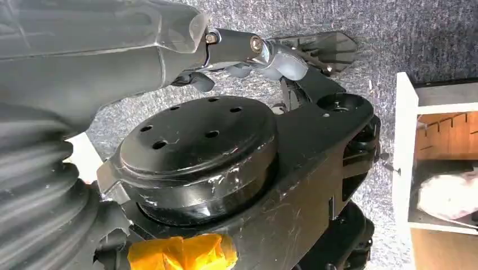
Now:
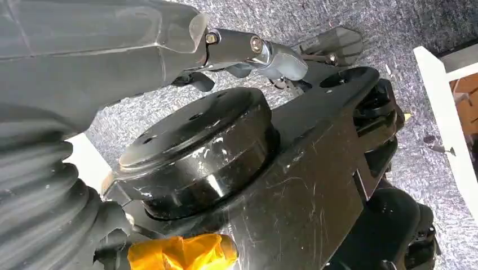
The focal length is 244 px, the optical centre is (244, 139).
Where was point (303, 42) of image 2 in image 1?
[302, 36]
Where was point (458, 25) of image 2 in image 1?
[440, 63]
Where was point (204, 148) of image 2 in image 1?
[221, 176]
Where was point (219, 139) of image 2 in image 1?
[235, 169]
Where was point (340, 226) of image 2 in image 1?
[308, 242]
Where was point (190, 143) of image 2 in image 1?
[206, 167]
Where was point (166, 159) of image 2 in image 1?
[179, 176]
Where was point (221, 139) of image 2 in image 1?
[237, 169]
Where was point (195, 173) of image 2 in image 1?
[207, 195]
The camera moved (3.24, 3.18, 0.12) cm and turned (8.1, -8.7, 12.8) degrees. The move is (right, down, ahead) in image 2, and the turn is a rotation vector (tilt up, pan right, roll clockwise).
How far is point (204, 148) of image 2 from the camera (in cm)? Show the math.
Match in image 1: (221, 176)
Lens distortion: small
With the camera's turn undone = (221, 176) rotated by (-8.1, 8.7, -12.8) degrees = (271, 212)
Parallax in x = 271 - 204 = 67 px
Pixels from centre = 271 - 244 = 27 px
Depth = (focal length * move right - pixels from centre * move ahead) / parallax = (244 * 3.24 - 27 * 0.12) / 67 = (790.56 - 3.24) / 67 = 787.32 / 67 = 11.8 cm
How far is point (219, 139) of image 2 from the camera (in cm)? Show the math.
Match in image 1: (235, 169)
Lens distortion: small
With the camera's turn undone = (235, 169) rotated by (-8.1, 8.7, -12.8) degrees = (283, 202)
Parallax in x = 283 - 219 = 64 px
Pixels from centre = 283 - 244 = 39 px
Depth = (focal length * move right - pixels from centre * move ahead) / parallax = (244 * 3.24 - 39 * 0.12) / 64 = (790.56 - 4.68) / 64 = 785.88 / 64 = 12.3 cm
